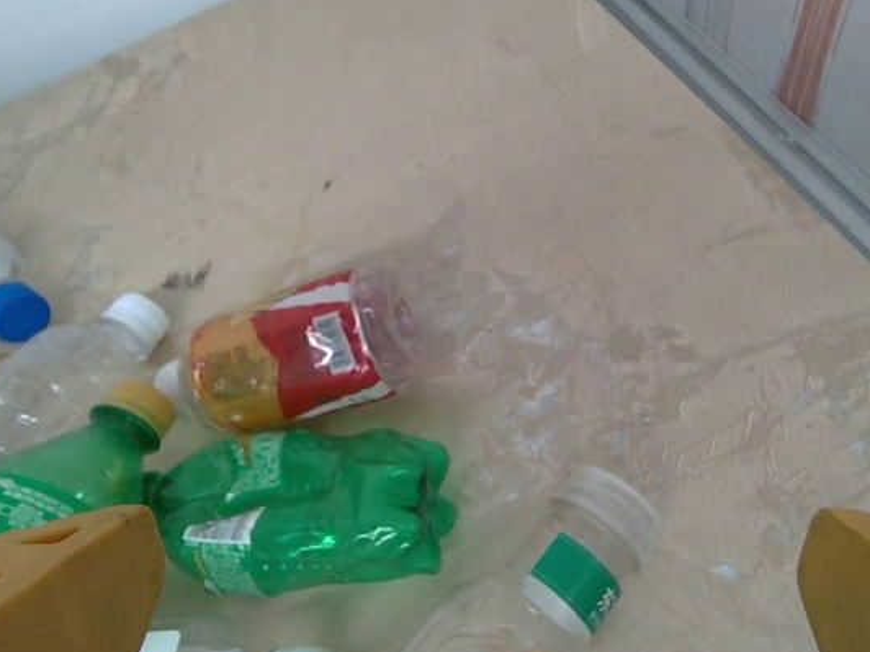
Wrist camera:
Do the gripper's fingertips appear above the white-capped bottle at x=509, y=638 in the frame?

Yes.

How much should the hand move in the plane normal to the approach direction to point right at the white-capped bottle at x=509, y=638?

Right by 0.009 meters; down by 0.115 meters.

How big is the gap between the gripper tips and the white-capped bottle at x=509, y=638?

0.133 meters.

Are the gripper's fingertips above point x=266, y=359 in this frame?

No.

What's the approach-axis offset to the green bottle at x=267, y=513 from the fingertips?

0.118 meters.

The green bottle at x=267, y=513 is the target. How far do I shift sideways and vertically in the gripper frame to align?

Left by 0.083 meters; down by 0.113 meters.

